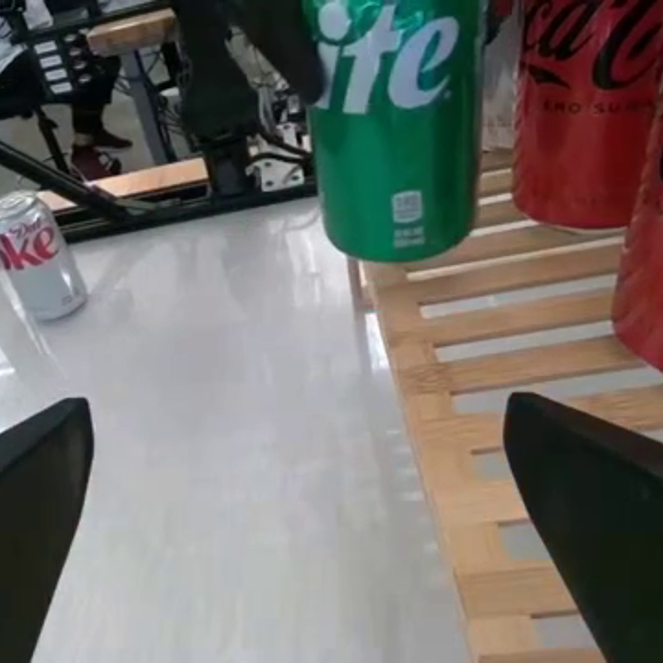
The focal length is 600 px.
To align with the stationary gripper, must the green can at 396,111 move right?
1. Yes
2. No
2
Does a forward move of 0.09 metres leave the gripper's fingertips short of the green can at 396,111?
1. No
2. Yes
2
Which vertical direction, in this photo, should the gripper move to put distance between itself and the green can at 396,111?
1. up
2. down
2
